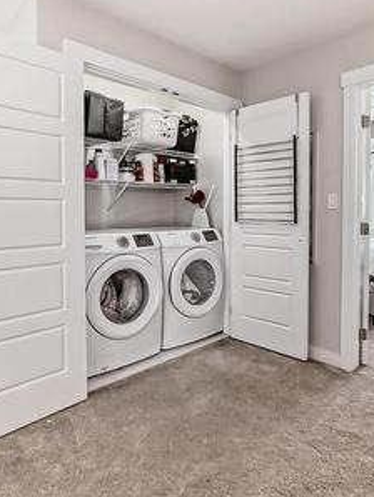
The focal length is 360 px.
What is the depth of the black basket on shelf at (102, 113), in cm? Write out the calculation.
Edges: (103, 94), (103, 140)
Physical span ≈ 33.4 cm
Apparent span = 140 - 94 = 46 px
Distance from the camera = focal length * physical span / apparent span = 360 * 33.4 / 46 = 261.4 cm
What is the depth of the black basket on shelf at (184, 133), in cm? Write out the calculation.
Edges: (190, 116), (182, 152)
Physical span ≈ 34.2 cm
Apparent span = sqrt((190 - 182)^2 + (152 - 116)^2) = 37 px
Distance from the camera = focal length * physical span / apparent span = 360 * 34.2 / 37 = 332.8 cm
